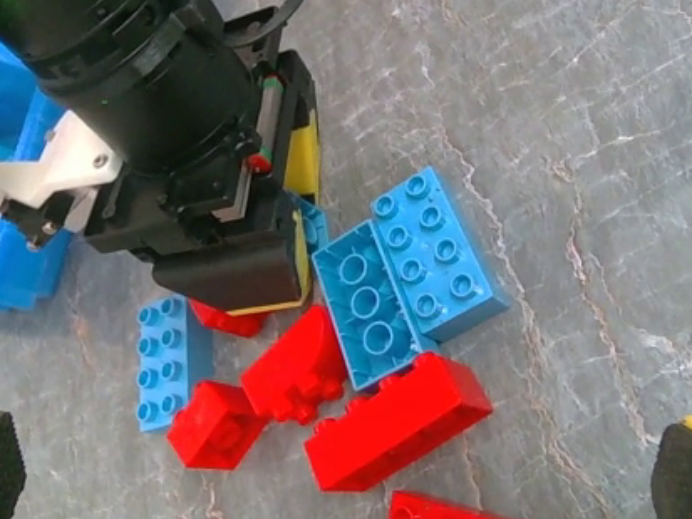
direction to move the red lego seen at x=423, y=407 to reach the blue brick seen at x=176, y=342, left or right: left
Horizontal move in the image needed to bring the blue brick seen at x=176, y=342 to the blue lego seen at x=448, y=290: right.
